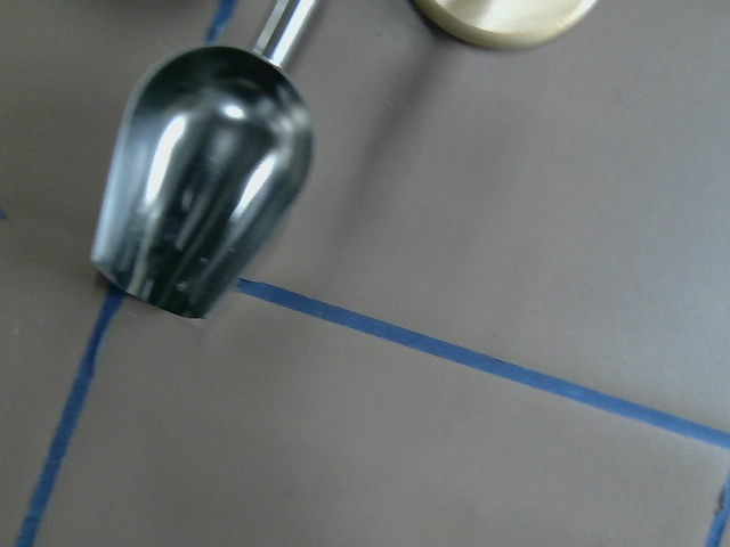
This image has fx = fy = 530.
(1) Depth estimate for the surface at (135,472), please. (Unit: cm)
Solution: It's 30.6 cm away.
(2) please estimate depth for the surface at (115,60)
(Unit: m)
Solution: Maybe 0.303 m.
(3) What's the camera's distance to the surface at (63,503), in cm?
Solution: The surface at (63,503) sits about 30.3 cm away.
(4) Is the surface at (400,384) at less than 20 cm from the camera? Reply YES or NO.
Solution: NO
